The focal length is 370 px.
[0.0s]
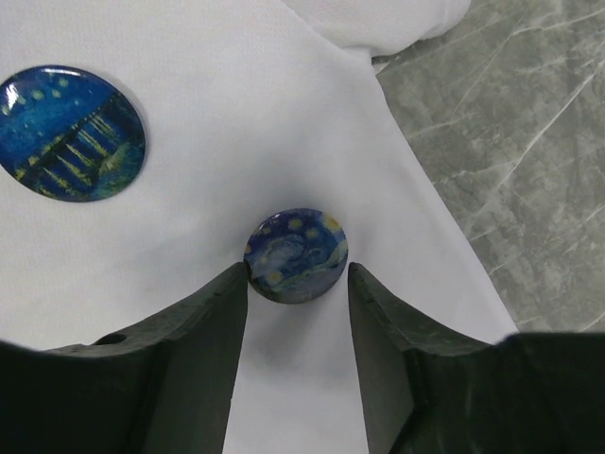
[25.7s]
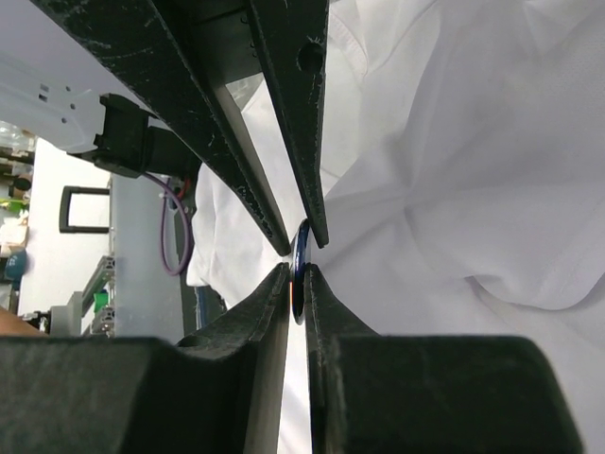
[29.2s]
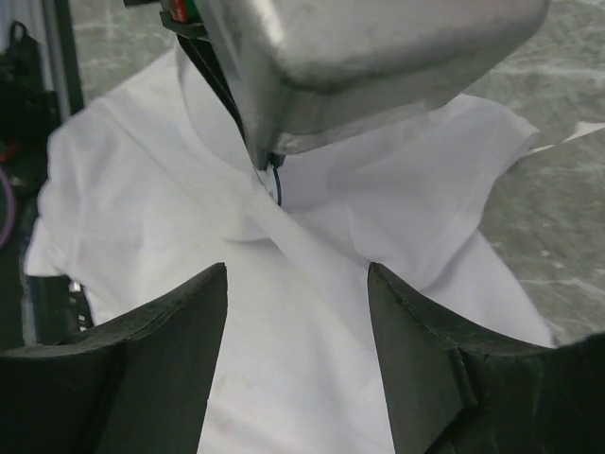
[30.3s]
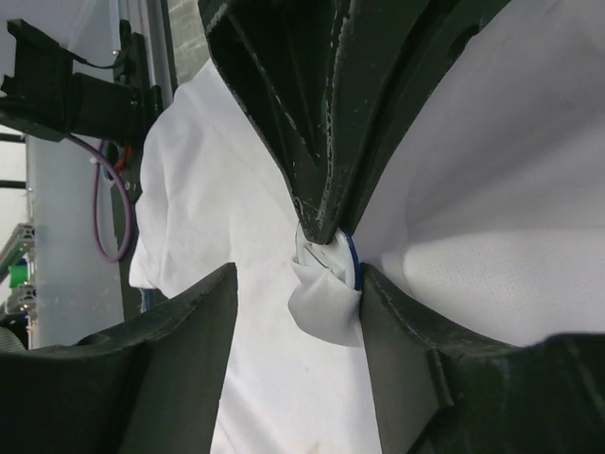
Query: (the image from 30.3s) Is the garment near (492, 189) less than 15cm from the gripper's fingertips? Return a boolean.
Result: True
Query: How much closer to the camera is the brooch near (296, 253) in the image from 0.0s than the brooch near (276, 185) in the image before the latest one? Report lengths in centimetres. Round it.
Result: 6cm
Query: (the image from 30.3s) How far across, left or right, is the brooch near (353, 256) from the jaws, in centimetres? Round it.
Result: 2cm to the right
